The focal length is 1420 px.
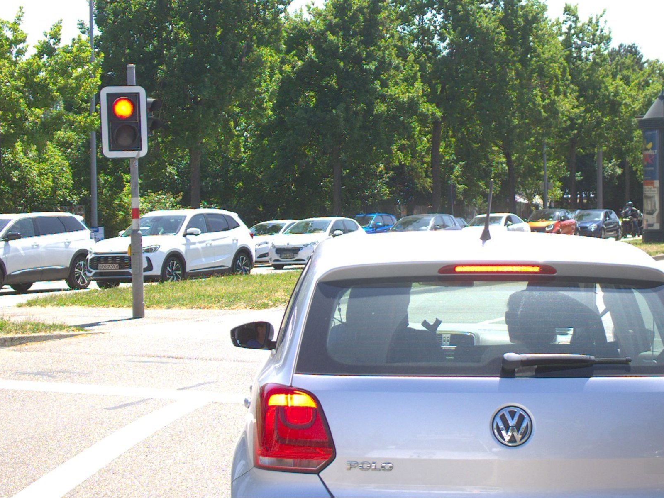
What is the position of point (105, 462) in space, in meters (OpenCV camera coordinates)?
(-1.40, 1.31, 8.78)

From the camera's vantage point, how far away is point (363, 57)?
2121 inches

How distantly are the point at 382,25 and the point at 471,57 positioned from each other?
5384 mm

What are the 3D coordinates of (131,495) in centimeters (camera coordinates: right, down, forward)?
(-110, 134, 779)

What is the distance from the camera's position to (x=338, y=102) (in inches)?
2127

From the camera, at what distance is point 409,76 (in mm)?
56960

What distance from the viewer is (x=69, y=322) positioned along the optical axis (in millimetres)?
19353

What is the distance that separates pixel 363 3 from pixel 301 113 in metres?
4.84

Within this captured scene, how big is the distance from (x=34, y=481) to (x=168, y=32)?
3893 cm

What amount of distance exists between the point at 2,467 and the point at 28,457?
1.18 feet

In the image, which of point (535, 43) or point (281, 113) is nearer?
point (281, 113)

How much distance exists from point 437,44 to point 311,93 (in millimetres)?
11013

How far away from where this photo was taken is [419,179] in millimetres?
79427

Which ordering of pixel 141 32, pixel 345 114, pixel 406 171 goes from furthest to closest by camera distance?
pixel 406 171 > pixel 345 114 > pixel 141 32

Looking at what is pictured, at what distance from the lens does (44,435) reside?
9.91m

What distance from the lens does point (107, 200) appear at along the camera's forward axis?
42351 mm

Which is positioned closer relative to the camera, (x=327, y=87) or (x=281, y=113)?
(x=281, y=113)

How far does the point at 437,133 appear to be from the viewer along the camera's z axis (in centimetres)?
6793

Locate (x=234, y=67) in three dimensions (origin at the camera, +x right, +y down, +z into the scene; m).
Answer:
(-3.04, -5.64, 44.40)

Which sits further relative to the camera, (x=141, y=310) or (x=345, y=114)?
(x=345, y=114)

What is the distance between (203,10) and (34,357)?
30747 millimetres

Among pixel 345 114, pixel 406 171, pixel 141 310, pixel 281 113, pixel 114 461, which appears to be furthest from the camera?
pixel 406 171

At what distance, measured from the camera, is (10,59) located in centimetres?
3564
